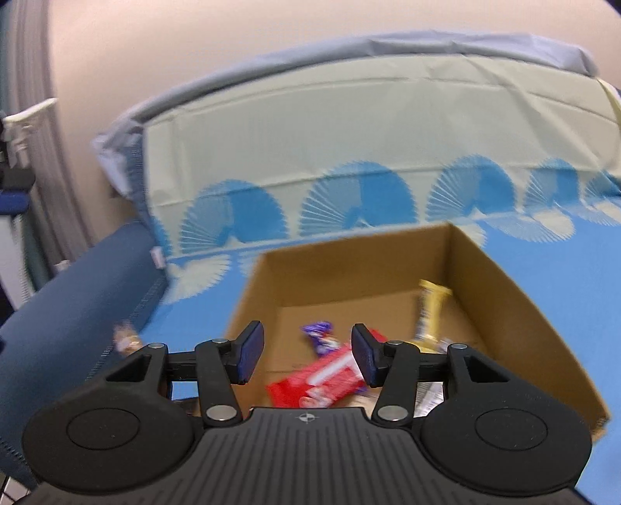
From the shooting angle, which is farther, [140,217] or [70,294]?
[140,217]

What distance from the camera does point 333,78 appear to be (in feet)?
1.870

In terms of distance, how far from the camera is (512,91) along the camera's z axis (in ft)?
1.726

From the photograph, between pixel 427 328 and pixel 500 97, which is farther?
pixel 500 97

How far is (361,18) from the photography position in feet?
1.982

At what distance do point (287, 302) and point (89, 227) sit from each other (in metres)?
0.957

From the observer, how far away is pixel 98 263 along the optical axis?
0.477m

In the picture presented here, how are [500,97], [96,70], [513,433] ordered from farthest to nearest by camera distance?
1. [96,70]
2. [500,97]
3. [513,433]

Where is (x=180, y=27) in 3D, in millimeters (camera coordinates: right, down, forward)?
(-390, -709, 612)

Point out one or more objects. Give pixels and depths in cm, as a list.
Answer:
- yellow bar (429, 310): 32.7 cm
- purple wrapper (320, 336): 34.1 cm
- open cardboard box (504, 295): 24.2 cm
- blue patterned cloth (193, 310): 54.5 cm
- small blurred brownish snack (126, 338): 39.6 cm
- red snack packet (314, 382): 27.8 cm

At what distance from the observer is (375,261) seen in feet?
1.326

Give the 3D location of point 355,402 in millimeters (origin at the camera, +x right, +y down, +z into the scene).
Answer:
(46, 136, 250)

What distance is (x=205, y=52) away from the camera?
0.655m

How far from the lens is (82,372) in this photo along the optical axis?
1.088 feet

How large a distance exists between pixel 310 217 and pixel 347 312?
0.972 ft

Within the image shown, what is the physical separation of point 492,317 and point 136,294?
0.622m

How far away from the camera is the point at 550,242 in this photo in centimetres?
46.9

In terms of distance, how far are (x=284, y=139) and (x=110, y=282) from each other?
476 millimetres
